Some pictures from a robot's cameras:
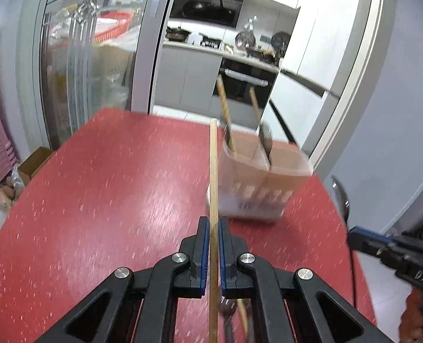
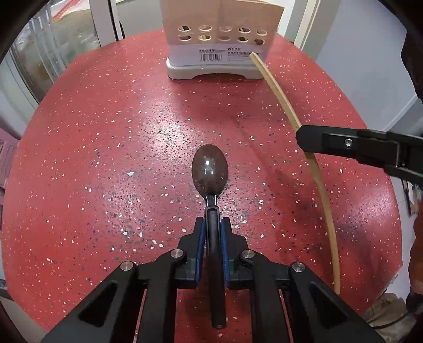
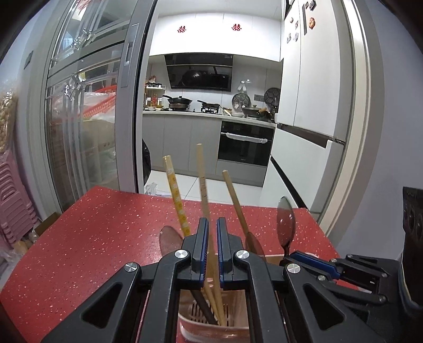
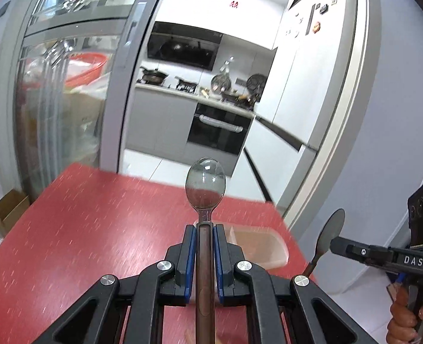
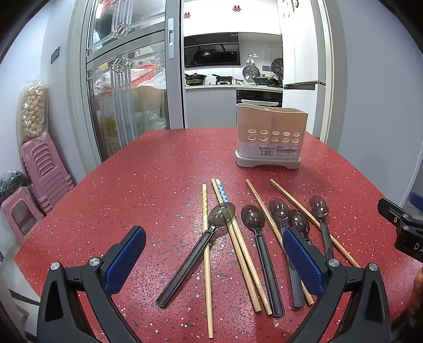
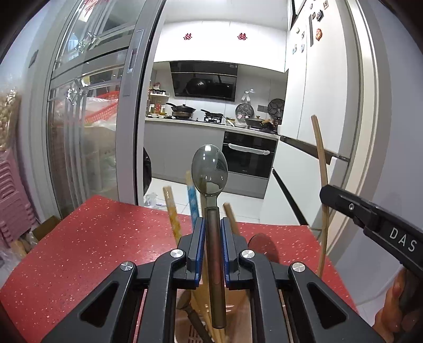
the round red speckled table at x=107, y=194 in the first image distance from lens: 304 millimeters
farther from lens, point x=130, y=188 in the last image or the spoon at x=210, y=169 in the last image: point x=130, y=188 in the last image
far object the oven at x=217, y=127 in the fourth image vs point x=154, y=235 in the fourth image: the oven at x=217, y=127 in the fourth image
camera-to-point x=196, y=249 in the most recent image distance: 83 millimeters
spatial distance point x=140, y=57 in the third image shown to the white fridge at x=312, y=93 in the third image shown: 689 millimeters
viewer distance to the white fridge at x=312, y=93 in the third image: 552 millimeters
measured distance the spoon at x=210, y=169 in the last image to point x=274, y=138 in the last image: 1728 millimeters
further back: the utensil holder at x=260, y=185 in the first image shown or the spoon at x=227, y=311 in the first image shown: the utensil holder
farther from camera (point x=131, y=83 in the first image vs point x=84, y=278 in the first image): point x=131, y=83 in the first image
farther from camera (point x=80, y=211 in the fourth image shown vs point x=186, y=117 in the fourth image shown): point x=186, y=117 in the fourth image shown
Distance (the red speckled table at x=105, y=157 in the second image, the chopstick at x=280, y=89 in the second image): 180 millimeters
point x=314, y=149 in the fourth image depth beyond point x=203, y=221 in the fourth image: 479 millimeters
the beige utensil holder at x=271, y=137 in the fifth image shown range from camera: 311 millimeters
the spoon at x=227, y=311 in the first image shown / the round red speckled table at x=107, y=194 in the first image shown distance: 282 millimeters
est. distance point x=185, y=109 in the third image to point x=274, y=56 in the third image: 1292 millimeters
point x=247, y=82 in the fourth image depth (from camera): 2142 millimeters
